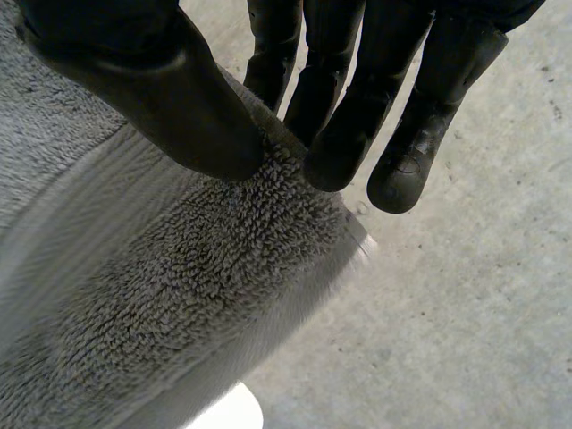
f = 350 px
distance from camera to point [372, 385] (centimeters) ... 73
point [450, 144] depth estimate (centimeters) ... 65
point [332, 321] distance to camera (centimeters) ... 72
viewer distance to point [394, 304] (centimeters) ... 70
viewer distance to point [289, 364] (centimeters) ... 75
